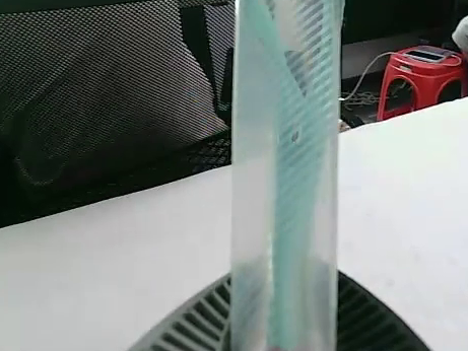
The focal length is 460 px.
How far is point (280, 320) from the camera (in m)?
0.128
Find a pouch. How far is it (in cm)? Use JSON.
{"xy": [286, 194], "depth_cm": 13.4}
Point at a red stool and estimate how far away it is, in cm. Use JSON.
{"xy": [422, 66], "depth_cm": 170.9}
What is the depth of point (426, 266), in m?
0.404
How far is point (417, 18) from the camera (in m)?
2.063
